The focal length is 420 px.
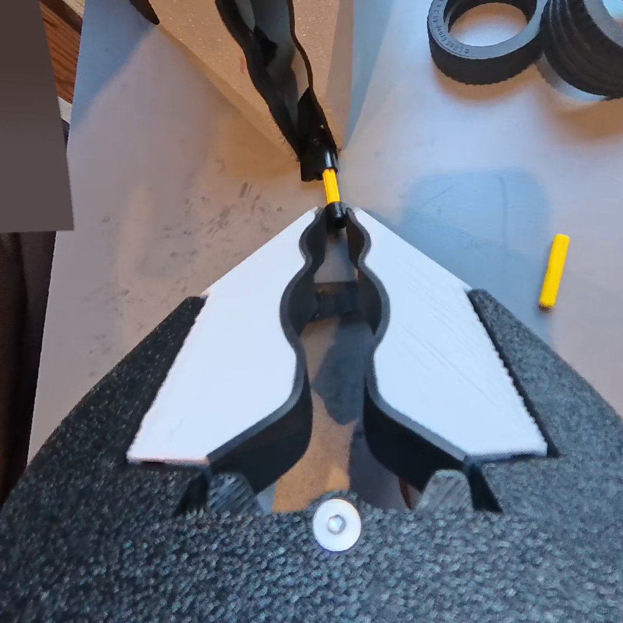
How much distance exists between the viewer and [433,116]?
148mm

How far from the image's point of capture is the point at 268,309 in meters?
0.093

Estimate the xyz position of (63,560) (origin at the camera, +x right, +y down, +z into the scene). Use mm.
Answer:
(-30, 29, 59)

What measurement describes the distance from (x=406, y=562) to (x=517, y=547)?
1.3cm

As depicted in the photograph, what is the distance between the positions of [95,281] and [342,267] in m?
0.116

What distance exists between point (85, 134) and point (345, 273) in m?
0.159

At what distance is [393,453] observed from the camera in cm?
7.6

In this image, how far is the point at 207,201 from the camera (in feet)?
0.592

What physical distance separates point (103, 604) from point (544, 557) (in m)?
0.049

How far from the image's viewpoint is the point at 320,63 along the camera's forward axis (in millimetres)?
128

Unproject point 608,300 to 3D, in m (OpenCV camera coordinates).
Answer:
(0.091, -0.004, 0.122)

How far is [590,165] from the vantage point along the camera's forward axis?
0.127 m

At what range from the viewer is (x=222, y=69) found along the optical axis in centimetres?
13.3

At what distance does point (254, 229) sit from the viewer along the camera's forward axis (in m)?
0.170

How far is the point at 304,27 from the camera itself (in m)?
0.121

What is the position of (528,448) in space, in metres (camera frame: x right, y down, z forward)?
(0.034, 0.020, 0.066)
